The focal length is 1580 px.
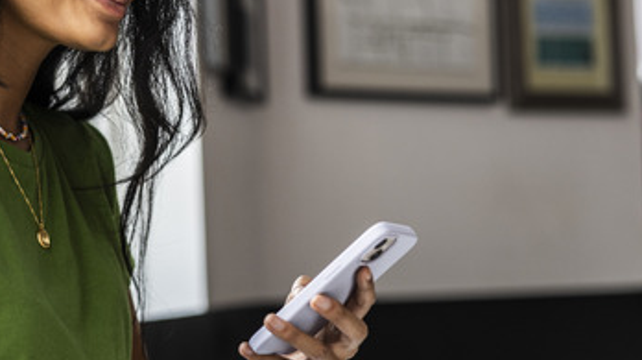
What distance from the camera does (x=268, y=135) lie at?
3679 millimetres

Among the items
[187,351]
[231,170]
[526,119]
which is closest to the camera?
[187,351]

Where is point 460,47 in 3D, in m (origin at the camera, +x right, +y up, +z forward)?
(0.36, 0.34, 4.08)

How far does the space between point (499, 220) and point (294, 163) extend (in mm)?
674

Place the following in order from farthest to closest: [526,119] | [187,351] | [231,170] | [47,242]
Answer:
1. [526,119]
2. [231,170]
3. [187,351]
4. [47,242]

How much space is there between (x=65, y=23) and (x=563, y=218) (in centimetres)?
302

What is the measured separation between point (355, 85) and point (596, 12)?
3.00ft

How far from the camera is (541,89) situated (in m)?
4.25

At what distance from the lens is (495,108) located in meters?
4.18

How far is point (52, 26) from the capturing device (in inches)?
54.3

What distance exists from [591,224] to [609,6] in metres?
0.62

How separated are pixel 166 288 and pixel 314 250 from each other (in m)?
0.80

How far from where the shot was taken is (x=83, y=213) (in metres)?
1.50

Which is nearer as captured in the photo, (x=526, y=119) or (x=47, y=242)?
(x=47, y=242)

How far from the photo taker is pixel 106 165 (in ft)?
5.25

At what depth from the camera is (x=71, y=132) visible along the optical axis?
1.57 meters

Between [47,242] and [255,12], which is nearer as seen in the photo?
[47,242]

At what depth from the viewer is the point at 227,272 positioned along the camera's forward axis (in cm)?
327

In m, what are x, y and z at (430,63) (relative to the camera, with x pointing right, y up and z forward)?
(0.28, 0.29, 4.01)

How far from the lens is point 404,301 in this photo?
151 inches

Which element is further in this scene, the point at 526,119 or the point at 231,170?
the point at 526,119

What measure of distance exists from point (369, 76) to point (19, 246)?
263 centimetres

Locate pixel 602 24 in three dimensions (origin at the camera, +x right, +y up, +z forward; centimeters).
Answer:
(77, 43, 442)
